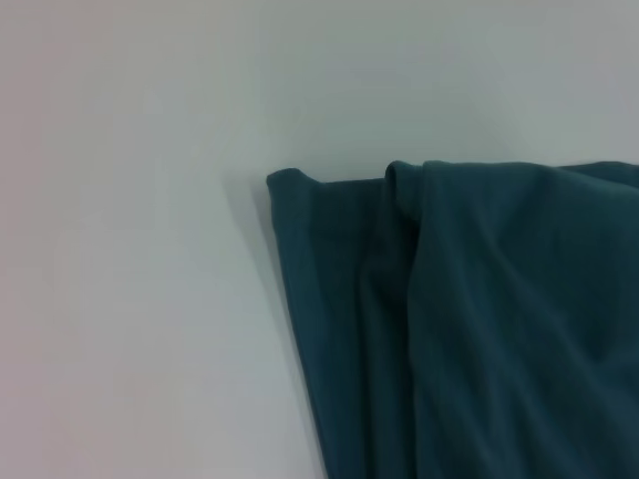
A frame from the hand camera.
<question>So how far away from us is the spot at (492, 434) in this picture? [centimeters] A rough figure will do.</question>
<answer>21</answer>
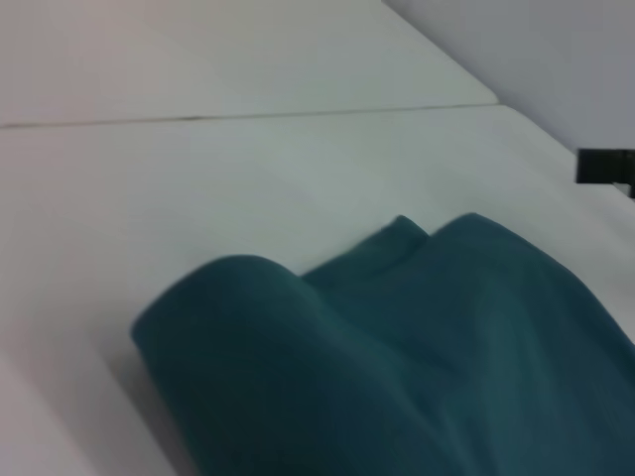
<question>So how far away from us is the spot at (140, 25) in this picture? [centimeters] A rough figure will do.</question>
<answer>45</answer>
